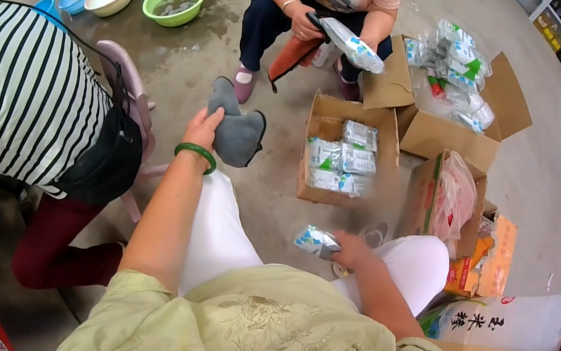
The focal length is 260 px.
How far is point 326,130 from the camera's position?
1.04m

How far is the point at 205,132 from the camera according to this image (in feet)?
1.42

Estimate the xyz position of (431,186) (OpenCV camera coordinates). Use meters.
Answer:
(0.539, 0.044, 0.807)

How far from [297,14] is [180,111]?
2.183 feet

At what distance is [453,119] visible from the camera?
34.41 inches

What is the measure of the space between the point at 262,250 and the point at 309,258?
17.0 cm

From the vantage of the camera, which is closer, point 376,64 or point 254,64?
point 376,64

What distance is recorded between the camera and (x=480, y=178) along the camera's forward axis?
0.84m

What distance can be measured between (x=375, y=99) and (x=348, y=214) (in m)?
0.45

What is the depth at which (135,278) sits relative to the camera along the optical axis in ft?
0.84

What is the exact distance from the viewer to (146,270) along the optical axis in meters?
0.29

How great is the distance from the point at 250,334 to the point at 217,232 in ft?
0.85

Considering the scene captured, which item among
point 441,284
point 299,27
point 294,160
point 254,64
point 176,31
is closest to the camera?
point 441,284

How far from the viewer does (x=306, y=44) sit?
24.75 inches

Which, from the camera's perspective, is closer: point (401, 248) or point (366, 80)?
point (401, 248)

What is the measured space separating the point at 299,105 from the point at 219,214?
28.41 inches

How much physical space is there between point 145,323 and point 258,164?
811mm

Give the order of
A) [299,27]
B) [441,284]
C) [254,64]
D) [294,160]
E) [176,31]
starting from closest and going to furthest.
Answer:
[441,284] < [299,27] < [254,64] < [294,160] < [176,31]

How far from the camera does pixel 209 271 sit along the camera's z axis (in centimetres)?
44.7

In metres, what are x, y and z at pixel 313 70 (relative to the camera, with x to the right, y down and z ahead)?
(0.157, -0.478, 1.110)

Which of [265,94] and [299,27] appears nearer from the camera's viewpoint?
[299,27]

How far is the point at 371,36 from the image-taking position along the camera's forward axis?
23.44 inches

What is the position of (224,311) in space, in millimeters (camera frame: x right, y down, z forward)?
(-56, 144, 242)
